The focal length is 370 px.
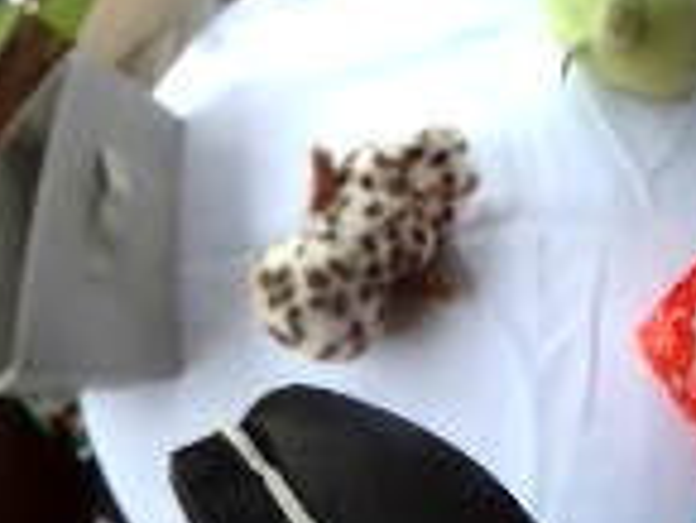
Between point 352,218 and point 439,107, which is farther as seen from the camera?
point 439,107

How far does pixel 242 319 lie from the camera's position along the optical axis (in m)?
0.322

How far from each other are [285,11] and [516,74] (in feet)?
0.892

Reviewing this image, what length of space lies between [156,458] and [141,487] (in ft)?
0.144

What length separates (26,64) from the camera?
905 millimetres

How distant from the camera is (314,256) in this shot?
19.5cm

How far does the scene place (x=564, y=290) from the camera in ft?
0.777

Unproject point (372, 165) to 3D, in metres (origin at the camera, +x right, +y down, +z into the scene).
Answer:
(0.014, -0.051, 0.197)

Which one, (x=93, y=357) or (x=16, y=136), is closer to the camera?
(x=93, y=357)

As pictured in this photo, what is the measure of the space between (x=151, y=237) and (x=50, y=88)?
23.9 centimetres

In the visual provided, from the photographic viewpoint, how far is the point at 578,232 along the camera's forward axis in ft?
0.789

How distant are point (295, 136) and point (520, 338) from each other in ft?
0.837

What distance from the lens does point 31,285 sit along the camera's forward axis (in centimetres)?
20.8

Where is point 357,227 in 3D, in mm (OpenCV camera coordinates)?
(5, -18, 197)

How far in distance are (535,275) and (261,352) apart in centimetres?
21.9

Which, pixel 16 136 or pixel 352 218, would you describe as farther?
pixel 16 136

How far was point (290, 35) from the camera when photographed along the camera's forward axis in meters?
0.372

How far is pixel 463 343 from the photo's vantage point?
9.91 inches

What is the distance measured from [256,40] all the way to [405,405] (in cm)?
41.2

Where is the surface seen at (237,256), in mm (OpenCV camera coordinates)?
(-102, -5, 336)

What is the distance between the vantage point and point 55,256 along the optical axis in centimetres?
23.1
